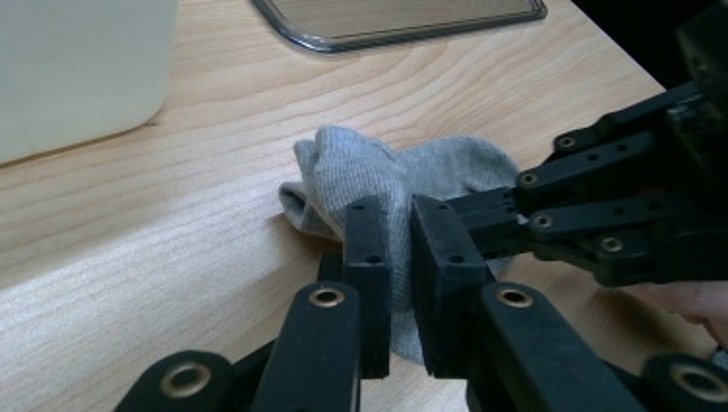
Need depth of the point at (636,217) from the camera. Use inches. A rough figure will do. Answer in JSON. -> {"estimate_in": 5}
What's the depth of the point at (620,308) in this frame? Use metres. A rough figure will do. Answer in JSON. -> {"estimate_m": 0.23}
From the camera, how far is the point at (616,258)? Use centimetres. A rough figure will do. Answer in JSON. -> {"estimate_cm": 11}
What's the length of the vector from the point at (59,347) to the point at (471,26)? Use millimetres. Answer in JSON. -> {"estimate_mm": 325}
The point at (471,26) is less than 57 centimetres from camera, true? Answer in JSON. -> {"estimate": true}
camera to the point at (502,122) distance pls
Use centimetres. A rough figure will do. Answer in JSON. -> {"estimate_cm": 28}
